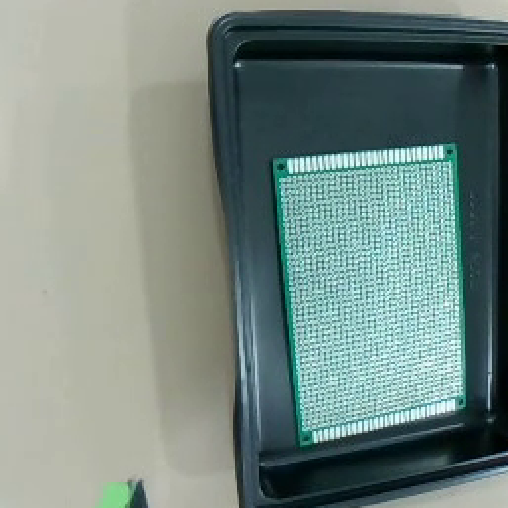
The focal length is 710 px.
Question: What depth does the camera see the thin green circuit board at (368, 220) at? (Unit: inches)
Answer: 11.4 in

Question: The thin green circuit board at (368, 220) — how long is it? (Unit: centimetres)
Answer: 11.8 cm

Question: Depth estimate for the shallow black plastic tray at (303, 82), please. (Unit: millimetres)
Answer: 270 mm

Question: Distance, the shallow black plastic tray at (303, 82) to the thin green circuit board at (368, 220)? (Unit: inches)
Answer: 2.4 in

